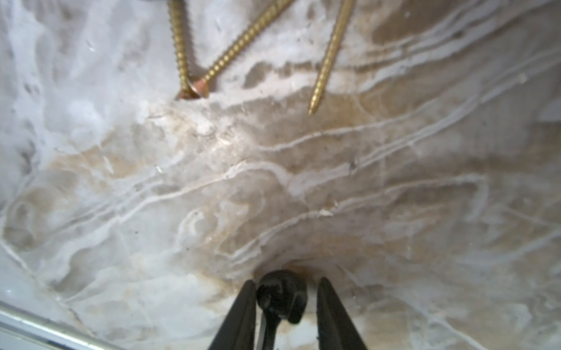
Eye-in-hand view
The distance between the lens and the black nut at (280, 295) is 0.094 m.
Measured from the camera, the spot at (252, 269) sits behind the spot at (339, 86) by 0.034 m.
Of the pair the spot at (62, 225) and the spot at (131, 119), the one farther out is the spot at (62, 225).
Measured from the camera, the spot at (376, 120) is 0.066 m away.
